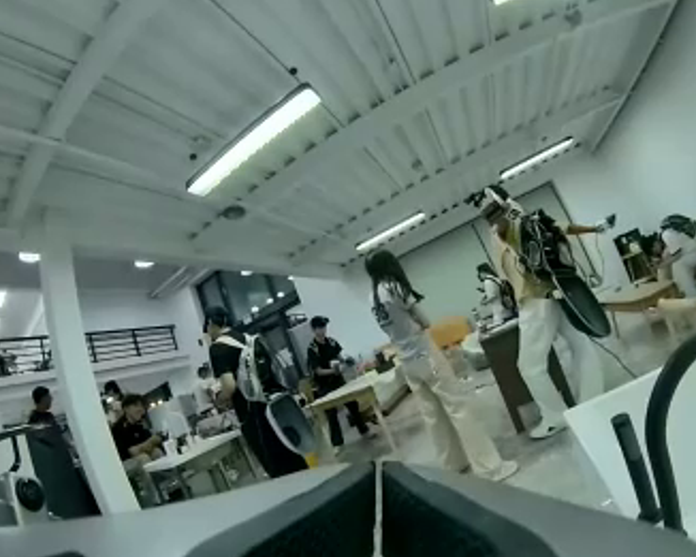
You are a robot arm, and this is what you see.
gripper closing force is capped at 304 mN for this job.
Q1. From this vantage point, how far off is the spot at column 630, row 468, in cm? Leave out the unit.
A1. 31

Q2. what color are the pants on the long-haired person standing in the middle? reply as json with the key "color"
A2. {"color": "beige"}

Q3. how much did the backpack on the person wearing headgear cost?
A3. can't tell from the photo

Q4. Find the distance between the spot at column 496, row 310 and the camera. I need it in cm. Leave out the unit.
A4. 451

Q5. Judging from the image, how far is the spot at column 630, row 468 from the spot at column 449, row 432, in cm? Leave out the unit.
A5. 173

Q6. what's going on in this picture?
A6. several people are standing or sitting around tables in a big white room with strip lights, and some of them are wearing bulky backpacks with gear.

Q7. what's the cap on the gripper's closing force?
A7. 304 mN

